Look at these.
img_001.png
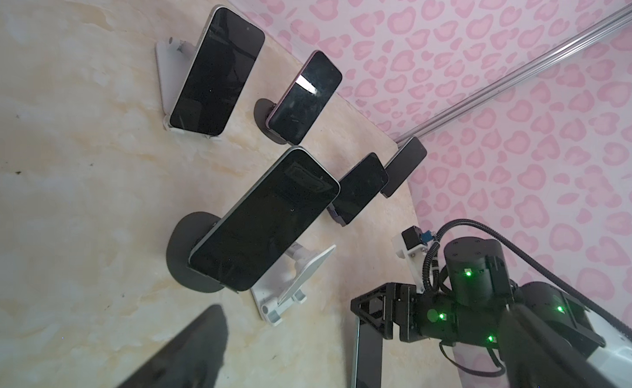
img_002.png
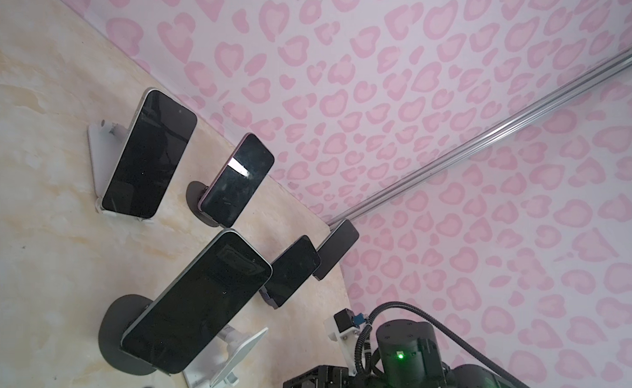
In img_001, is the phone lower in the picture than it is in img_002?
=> no
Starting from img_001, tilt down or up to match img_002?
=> up
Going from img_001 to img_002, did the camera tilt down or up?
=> up
